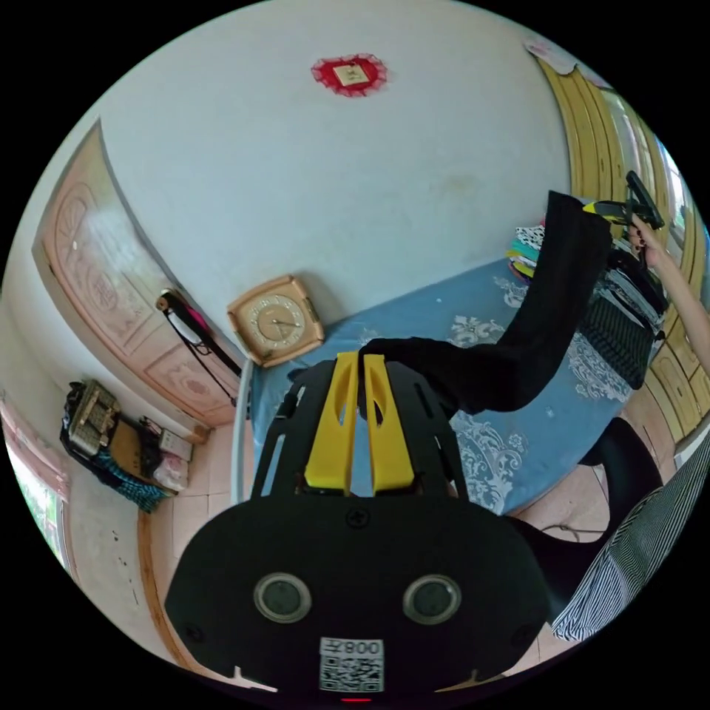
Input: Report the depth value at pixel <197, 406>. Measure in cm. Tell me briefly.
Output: About 134.2 cm from the camera.
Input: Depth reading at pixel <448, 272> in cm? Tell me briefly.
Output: 99.6 cm.
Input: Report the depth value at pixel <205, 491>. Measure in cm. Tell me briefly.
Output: 123.2 cm, roughly.
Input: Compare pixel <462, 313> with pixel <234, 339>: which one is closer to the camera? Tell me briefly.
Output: Pixel <462, 313> is closer to the camera.
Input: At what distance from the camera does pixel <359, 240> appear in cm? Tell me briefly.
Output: Maybe 79.6 cm.
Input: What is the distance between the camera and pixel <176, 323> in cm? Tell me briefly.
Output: Depth: 74.5 cm.
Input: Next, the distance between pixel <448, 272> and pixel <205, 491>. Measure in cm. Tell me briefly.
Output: Around 236.4 cm, point to point.
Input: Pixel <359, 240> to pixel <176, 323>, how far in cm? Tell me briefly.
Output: Just about 93.2 cm.
